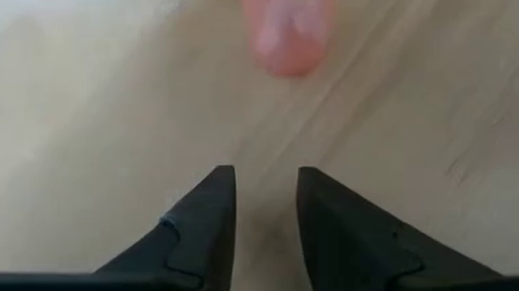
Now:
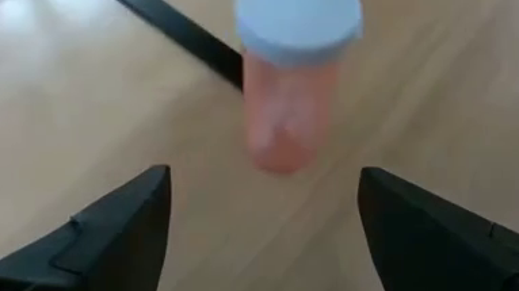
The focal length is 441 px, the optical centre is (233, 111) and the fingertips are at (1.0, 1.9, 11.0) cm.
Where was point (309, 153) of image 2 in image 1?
[321, 47]
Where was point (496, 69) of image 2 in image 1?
out of view
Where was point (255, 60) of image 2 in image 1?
out of view
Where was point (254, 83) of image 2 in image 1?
out of view
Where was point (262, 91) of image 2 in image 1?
out of view
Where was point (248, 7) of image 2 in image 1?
out of view
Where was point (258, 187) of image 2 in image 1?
[268, 94]
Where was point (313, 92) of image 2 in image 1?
out of view
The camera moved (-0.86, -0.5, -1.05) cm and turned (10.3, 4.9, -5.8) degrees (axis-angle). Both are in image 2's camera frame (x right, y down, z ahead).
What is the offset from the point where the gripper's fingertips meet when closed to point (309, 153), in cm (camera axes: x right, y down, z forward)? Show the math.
Match in image 1: (321, 47)
Lens distortion: small
With the camera's turn undone = (321, 47) rotated by (-10.3, -4.9, 5.8) degrees = (284, 134)
Disparity in x = 284 - 309 = -25 px
Pixels from centre = 284 - 233 = 51 px
Depth = (focal length × move right - pixels from centre × move ahead) / disparity = (441 × (-0.86) - 51 × (-1.05)) / (-25) = (-379.26 - (-53.55)) / (-25) = -325.71 / (-25) = 13.0 cm
Right of the camera = (x - centre x) × depth / focal length = (309 - 233) × 13.0 / 441 = 2.2 cm
Down from the camera = (y - centre y) × depth / focal length = (153 - 111) × 13.0 / 441 = 1.2 cm
From the fingertips = (right, down, depth) - fingertips = (2.2, 1.2, 13.0) - (1.0, 1.9, 11.0) = (1.2, -0.7, 2.0) cm
Between the fingers? no
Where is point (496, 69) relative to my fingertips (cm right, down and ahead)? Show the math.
Match in image 1: out of view, so can't triangulate
Depth by eye ≈ 15.4 cm
Right of the camera = (x - centre x) × depth / focal length = (496 - 233) × 15.4 / 441 = 9.2 cm
Down from the camera = (y - centre y) × depth / focal length = (69 - 111) × 15.4 / 441 = -1.5 cm
From the fingertips = (right, down, depth) - fingertips = (9.2, -1.5, 15.4) - (1.0, 1.9, 11.0) = (8.2, -3.4, 4.4) cm
Between the fingers? no
